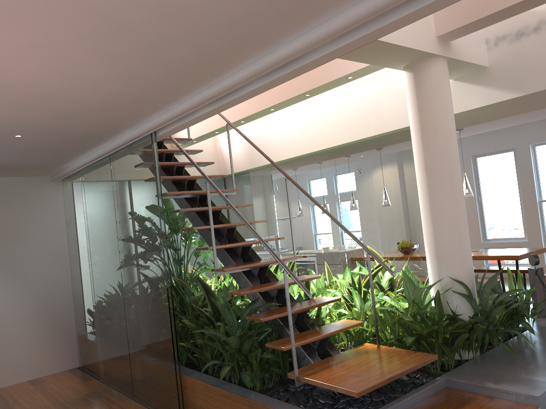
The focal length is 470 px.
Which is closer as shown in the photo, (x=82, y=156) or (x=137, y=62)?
(x=137, y=62)

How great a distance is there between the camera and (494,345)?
3.67m

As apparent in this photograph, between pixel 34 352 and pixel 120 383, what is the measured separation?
5.10ft

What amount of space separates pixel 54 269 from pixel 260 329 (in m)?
3.41

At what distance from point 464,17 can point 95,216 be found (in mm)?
3801

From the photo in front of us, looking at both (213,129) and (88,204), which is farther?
(213,129)

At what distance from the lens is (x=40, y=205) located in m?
5.66

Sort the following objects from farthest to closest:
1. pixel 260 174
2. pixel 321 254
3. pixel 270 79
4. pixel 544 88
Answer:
pixel 260 174, pixel 321 254, pixel 544 88, pixel 270 79

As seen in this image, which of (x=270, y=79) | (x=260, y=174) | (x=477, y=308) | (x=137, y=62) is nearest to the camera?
(x=137, y=62)

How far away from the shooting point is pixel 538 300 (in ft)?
13.9

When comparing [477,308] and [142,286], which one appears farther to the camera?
[142,286]

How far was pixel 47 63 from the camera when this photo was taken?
7.30 feet

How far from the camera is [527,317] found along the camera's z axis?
388 cm

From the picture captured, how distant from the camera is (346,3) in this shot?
1941 mm

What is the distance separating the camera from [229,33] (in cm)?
211

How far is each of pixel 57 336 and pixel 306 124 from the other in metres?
3.91

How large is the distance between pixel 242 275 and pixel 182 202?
3.55 feet

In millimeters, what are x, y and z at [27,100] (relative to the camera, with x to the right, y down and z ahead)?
(-1427, -603, 2748)

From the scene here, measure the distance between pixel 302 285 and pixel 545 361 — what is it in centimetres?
176

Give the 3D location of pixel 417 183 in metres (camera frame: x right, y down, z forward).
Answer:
(1.12, -0.16, 3.65)

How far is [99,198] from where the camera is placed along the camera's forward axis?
185 inches

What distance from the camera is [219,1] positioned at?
5.92 feet

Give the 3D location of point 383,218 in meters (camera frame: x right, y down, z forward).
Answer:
(1.19, 0.15, 5.07)
